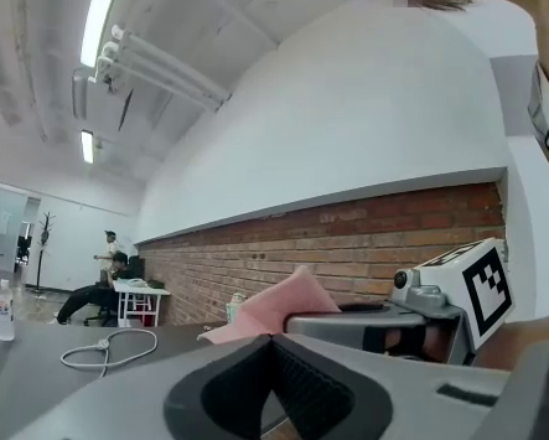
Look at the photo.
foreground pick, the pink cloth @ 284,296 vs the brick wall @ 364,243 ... pink cloth
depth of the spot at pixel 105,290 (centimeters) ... 206
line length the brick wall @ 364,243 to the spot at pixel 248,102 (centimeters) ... 151
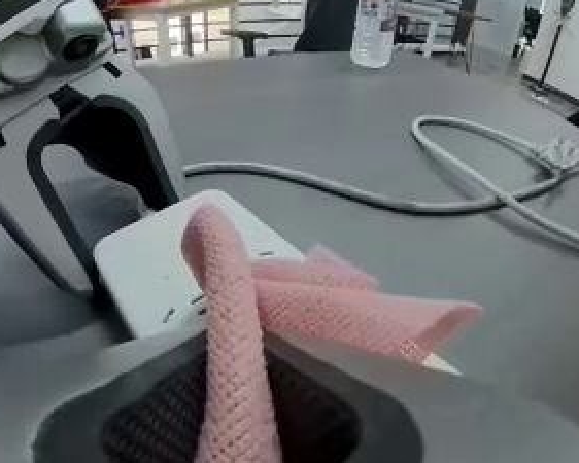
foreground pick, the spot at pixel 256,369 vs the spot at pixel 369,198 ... spot at pixel 256,369
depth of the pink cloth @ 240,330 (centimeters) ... 9
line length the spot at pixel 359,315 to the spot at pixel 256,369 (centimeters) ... 5
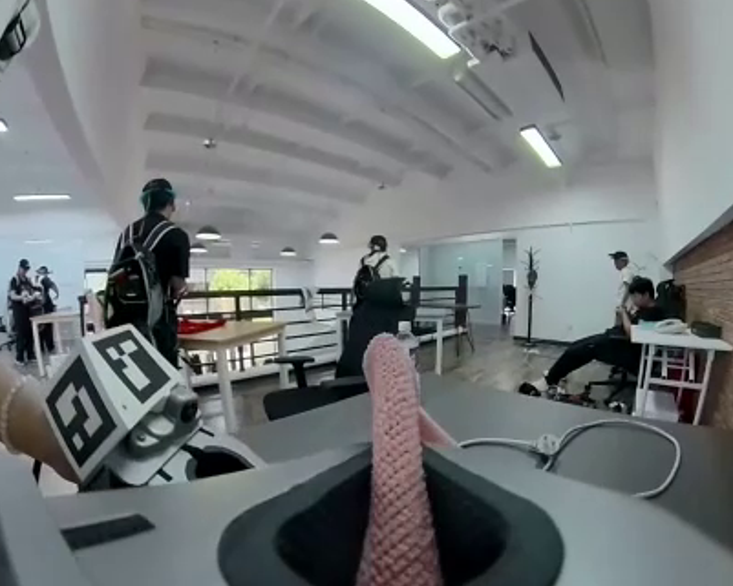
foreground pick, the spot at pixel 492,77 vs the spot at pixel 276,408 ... spot at pixel 276,408
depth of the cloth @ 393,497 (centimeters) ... 7
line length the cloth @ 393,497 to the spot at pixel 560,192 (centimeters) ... 574
